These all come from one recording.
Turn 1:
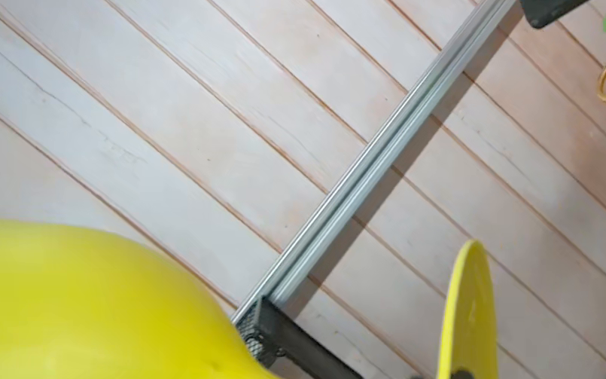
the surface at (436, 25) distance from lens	22.9 inches.
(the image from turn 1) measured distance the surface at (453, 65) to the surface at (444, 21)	3.1 inches.
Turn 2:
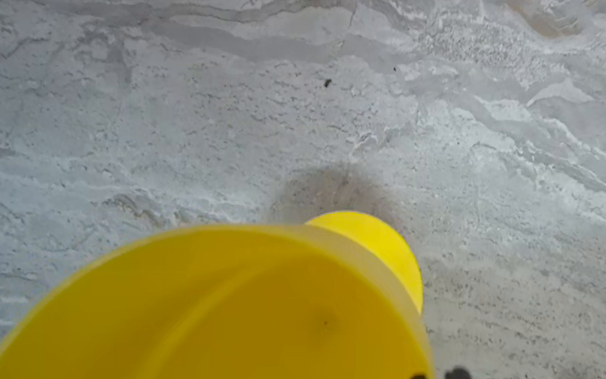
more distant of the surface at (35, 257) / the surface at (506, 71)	The surface at (35, 257).
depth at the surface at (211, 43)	12.1 inches.
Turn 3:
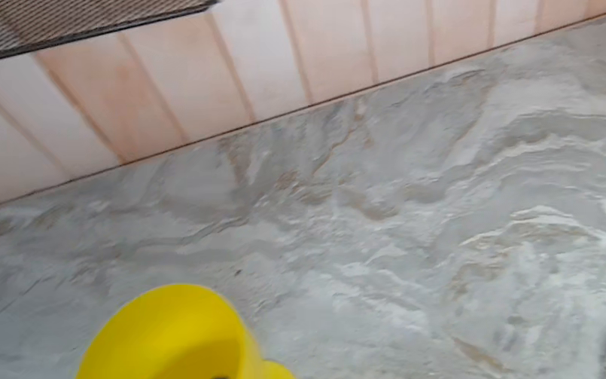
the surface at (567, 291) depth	16.1 inches.
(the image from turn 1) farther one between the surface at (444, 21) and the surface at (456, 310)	The surface at (444, 21).
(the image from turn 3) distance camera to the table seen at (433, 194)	19.0 inches.
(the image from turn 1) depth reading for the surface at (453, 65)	21.1 inches.
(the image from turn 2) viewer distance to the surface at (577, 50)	10.0 inches.
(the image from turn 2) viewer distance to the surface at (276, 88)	11.6 inches.
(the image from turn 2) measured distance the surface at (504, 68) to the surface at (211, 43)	6.6 inches.
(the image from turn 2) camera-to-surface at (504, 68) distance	10.4 inches.
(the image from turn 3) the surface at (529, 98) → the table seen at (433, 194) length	6.0 inches.
